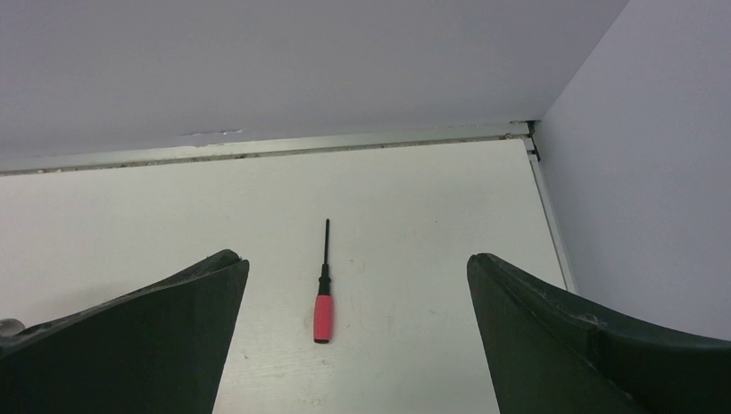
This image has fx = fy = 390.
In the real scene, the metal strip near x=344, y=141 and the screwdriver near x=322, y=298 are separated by 9.4 inches, point to point.
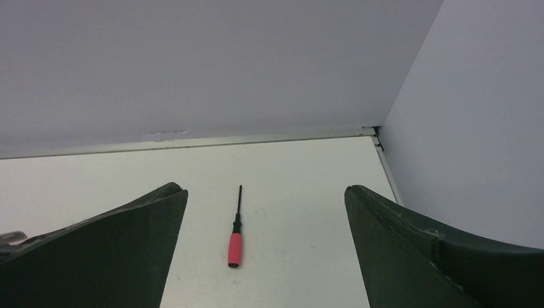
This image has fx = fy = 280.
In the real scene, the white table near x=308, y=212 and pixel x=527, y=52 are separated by 15.0 inches, point to point.
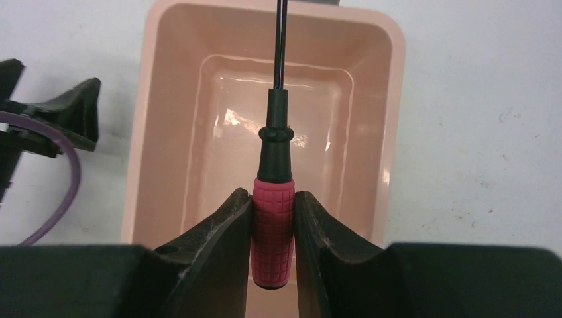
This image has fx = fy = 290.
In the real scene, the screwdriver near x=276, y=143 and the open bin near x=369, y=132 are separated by 6.7 inches, point to point.
